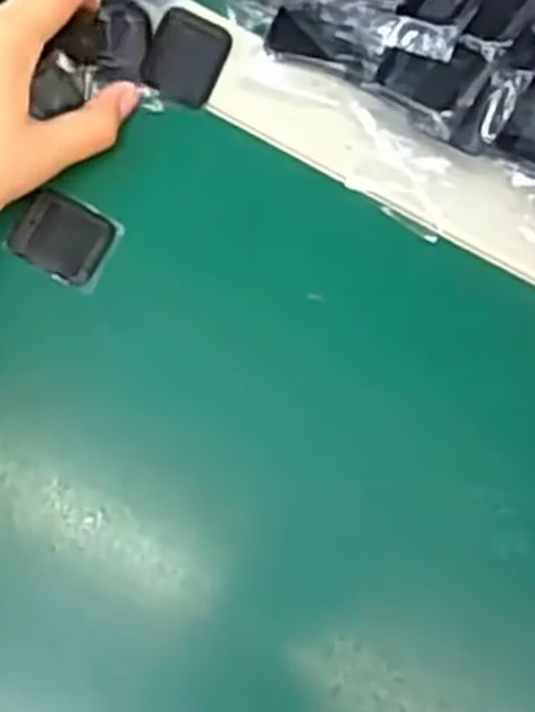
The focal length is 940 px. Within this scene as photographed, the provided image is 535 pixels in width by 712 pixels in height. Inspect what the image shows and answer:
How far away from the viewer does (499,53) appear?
1.285ft

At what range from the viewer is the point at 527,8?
0.396m

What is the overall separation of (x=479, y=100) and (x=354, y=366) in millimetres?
130

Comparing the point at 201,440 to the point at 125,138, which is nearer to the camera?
the point at 125,138

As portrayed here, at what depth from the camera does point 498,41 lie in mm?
392

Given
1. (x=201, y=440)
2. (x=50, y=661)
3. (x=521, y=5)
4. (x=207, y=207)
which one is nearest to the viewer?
(x=521, y=5)

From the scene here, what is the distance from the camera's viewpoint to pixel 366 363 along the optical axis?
45.6 cm

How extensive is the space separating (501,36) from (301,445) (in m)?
0.204

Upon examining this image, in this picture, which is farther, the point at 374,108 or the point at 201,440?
the point at 201,440

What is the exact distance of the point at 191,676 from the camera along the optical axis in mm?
525

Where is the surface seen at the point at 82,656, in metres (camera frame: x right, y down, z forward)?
(-0.109, 0.177, 0.537)

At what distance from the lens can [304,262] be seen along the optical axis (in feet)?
1.455

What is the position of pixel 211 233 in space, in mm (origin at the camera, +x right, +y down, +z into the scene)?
(-26, -56, 444)

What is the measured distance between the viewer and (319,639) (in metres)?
0.489

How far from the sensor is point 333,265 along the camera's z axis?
1.447 ft

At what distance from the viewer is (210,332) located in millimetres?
459

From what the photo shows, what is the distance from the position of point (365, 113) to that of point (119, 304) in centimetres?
14.0

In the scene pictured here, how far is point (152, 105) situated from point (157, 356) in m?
0.115

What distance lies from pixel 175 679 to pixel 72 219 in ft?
0.883

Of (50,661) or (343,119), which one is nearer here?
(343,119)

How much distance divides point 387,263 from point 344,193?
0.037 meters

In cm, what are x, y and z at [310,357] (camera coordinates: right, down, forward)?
(2.0, 0.1, 46.2)

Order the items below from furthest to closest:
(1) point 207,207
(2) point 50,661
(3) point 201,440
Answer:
(2) point 50,661
(3) point 201,440
(1) point 207,207
